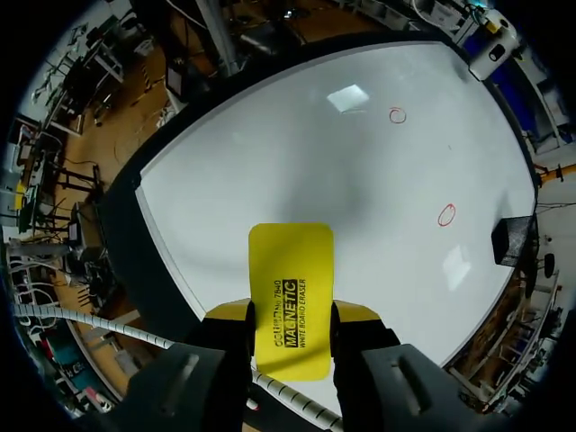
How far from the camera would you say the surface at (272, 333) is? No need to be exact.
Answer: around 4 in
I want to know how far the surface at (263, 185) is from the camera. No need to be exact.
Answer: around 8 in
The surface at (318, 157): less than 6 in from camera? Answer yes or no.
Answer: no
What distance separates the surface at (399, 221) from the camera? No need to be exact.
Answer: around 8 in
The surface at (231, 291) is how far from the surface at (318, 157)? No need to be exact.
Answer: around 8 in
